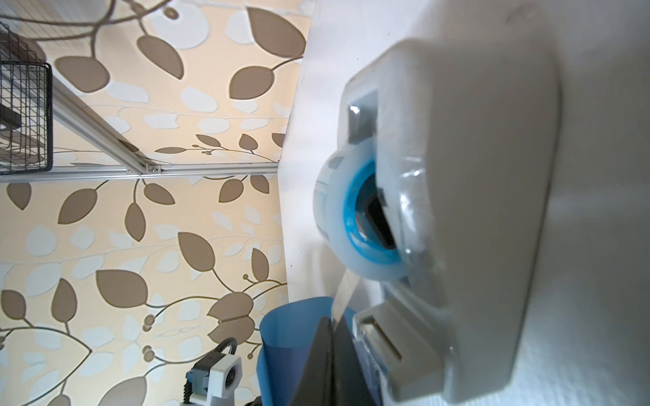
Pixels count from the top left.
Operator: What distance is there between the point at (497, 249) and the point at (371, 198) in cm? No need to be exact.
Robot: About 4 centimetres
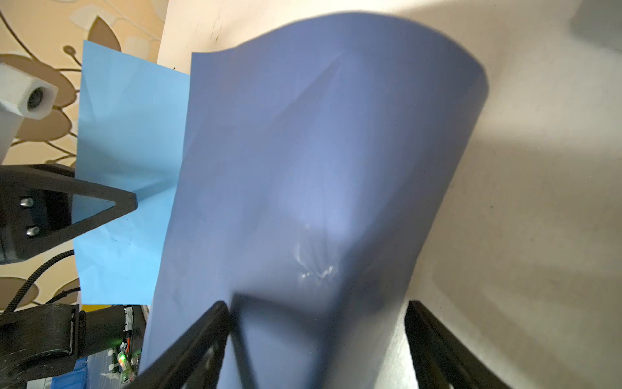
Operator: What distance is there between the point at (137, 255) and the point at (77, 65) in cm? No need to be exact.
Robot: About 55 centimetres
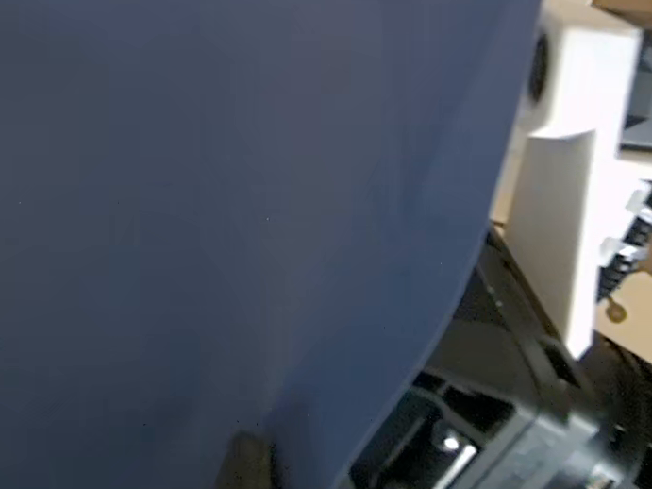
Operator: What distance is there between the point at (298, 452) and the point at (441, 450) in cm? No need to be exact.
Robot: About 8 centimetres
